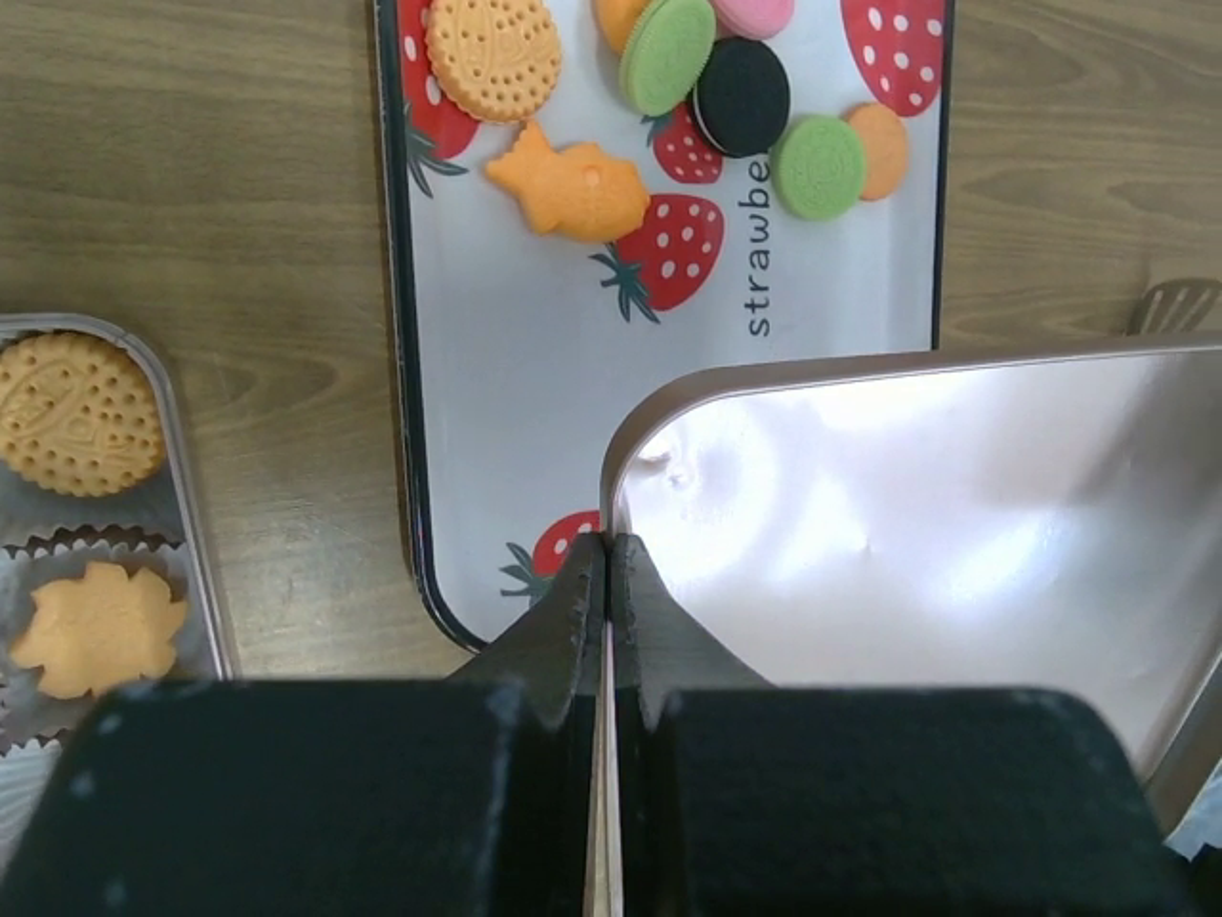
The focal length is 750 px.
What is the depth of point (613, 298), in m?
0.300
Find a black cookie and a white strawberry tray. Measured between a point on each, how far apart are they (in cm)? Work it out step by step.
Black cookie: at (739, 96), depth ≈ 30.1 cm
White strawberry tray: at (537, 339), depth ≈ 28.7 cm
Gap in the image plane ≈ 12.9 cm
Depth gap = 30.1 - 28.7 = 1.4 cm
Distance = √(gap in the image plane² + depth gap²) = √(12.9² + 1.4²) = 13.0 cm
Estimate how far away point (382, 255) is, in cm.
25.8
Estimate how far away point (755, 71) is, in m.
0.302
